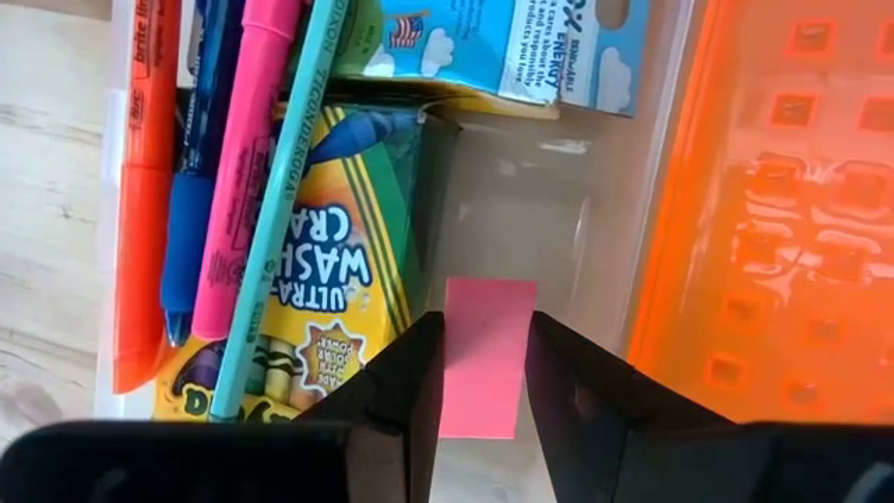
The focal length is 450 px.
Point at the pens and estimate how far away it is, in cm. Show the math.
Pixel: (224, 166)
Edge pixels: (219, 164), (264, 171)
Size in the image = sqrt((264 - 219)**2 + (171 - 164)**2) = 46 px
Actual size ~ 1.1 cm
Depth = focal length * actual size / size in the image = 450 * 1.1 / 46 = 10.8 cm
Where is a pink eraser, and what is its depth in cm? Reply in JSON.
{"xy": [486, 355], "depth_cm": 10.4}
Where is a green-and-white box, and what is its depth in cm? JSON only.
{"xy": [538, 50], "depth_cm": 10.2}
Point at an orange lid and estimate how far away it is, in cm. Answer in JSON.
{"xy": [775, 210], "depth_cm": 12.0}
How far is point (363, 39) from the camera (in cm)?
11.1
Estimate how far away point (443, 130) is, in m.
0.12
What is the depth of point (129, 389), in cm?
12.8
